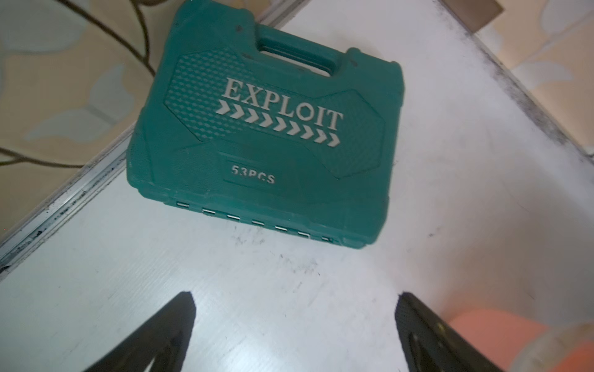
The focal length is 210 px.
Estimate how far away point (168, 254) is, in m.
0.22
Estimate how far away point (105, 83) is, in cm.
20.4
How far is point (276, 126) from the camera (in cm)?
19.7
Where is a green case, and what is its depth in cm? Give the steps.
Location: (263, 142)
Edge pixels: (150, 92), (392, 157)
Size in the image = √((392 - 150)² + (157 - 92)²) = 251 px
Physical size ≈ 23.4 cm
Distance = focal length · physical size / size in the image = 210 · 23.4 / 251 = 19.6 cm
